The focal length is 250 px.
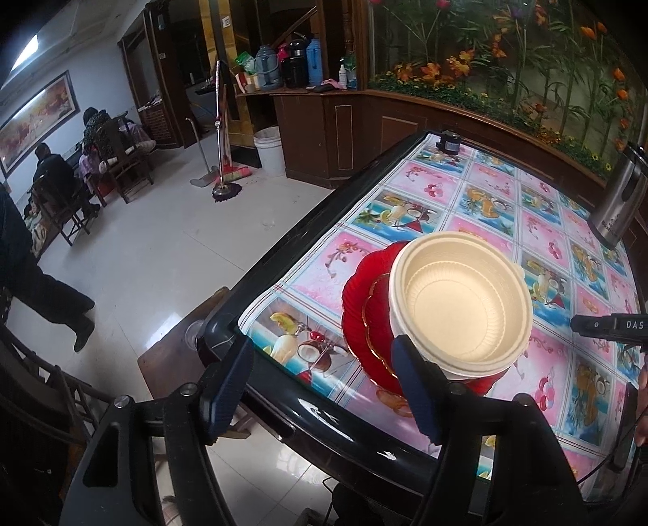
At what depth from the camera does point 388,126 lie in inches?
51.85

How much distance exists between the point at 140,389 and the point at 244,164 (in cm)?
210.3

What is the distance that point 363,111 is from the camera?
1.328 metres

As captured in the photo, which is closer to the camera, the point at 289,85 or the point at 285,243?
the point at 285,243

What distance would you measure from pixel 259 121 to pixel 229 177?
57.4cm

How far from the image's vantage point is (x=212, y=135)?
3.031 meters

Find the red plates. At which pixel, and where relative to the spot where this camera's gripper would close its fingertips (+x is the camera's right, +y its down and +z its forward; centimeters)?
(356, 291), offset (3.7, -1.4, 14.1)

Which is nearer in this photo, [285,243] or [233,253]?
[285,243]

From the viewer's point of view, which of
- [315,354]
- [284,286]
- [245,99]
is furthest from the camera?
[245,99]

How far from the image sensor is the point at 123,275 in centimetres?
142.9

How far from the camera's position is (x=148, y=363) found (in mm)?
519

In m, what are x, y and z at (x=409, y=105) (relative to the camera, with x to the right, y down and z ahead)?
(0.495, -0.963, 1.138)

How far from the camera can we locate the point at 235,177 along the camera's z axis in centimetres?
201.4

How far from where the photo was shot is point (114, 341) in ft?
3.561

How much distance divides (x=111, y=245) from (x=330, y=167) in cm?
208.2

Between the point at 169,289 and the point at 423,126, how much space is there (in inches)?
71.30

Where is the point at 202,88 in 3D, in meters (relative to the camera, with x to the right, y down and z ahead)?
(-2.149, -3.273, 3.121)

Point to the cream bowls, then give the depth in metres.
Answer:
(461,300), 0.242 metres

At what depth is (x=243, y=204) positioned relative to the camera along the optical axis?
1772 mm
